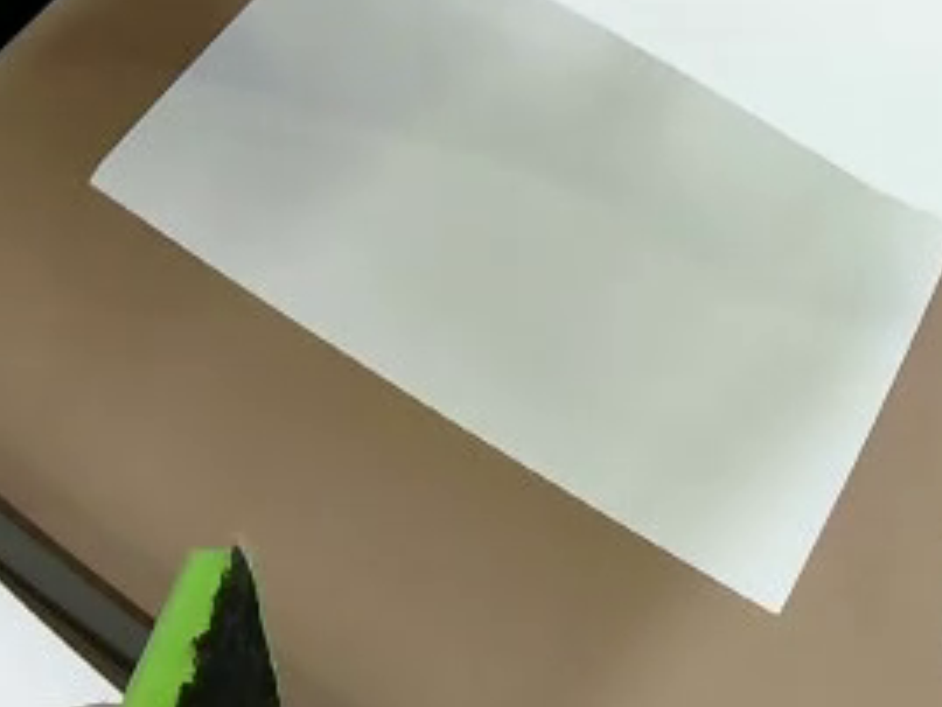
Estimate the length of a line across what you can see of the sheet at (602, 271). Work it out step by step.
Physical size ≈ 29.4 cm
Opposite edges: (213, 45), (870, 427)
Size in pixels = √((870 − 213)² + (427 − 45)²) = 760 px
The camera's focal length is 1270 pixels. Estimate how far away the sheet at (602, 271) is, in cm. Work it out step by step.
Depth = focal length × physical size / size in pixels = 1270 × 29.4 / 760 = 49.1 cm
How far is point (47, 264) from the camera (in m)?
0.436
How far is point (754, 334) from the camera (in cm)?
46.8
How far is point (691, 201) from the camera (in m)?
0.492
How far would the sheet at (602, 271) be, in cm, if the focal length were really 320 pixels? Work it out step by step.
Depth = focal length × physical size / size in pixels = 320 × 29.4 / 760 = 12.4 cm
